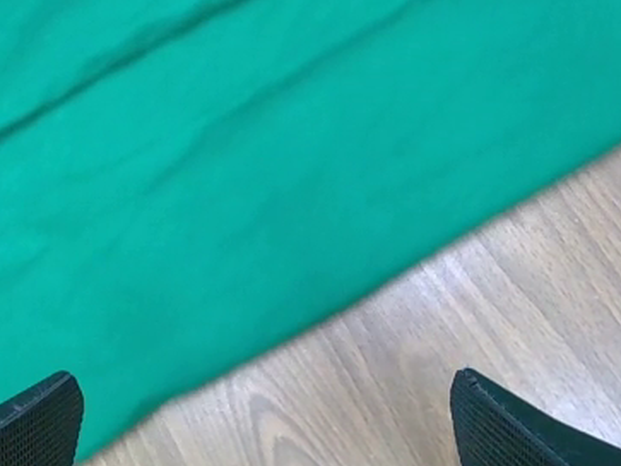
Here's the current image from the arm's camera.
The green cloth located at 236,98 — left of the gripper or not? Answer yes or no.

yes

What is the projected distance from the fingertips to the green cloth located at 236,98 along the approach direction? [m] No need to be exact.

0.20 m

